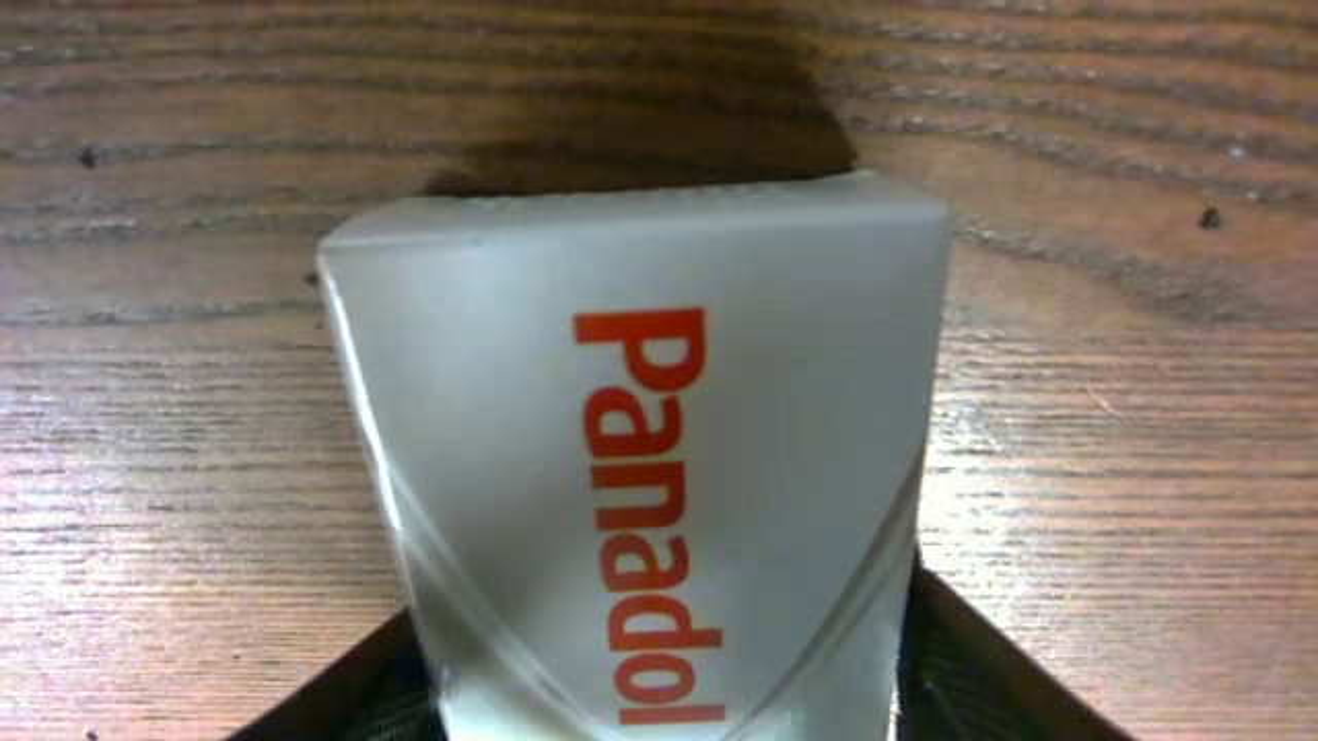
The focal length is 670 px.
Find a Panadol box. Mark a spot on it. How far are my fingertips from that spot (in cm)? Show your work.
Where the fingertips would meet: at (651, 613), depth: about 9.5 cm
Panadol box: at (641, 453), depth: about 6.4 cm
Ahead = object depth - fingertip depth = 6.4 - 9.5 = -3.1 cm
Right of the fingertips: about -0.1 cm
Down from the fingertips: about -2.7 cm
Distance = sqrt(ahead^2 + right^2 + down^2) = sqrt((-3.1)^2 + (-0.1)^2 + (-2.7)^2) = 4.1 cm
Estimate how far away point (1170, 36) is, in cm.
6.9
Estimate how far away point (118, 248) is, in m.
0.08
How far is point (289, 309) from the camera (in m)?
0.08
